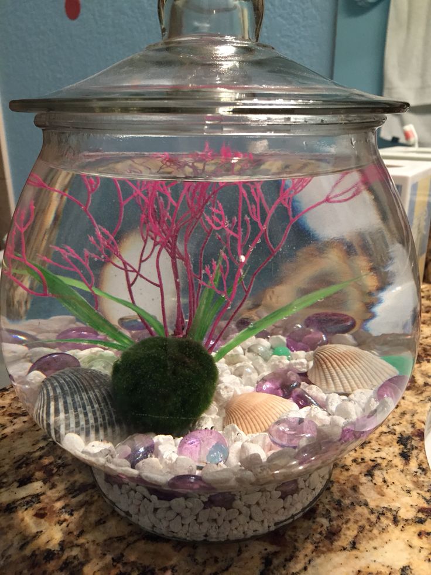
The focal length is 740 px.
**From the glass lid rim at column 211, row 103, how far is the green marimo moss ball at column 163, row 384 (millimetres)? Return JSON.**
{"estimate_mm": 138}

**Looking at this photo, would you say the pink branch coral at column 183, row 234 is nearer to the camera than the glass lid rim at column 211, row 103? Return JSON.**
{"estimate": false}

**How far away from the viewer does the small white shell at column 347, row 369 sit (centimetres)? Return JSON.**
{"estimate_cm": 40.2}

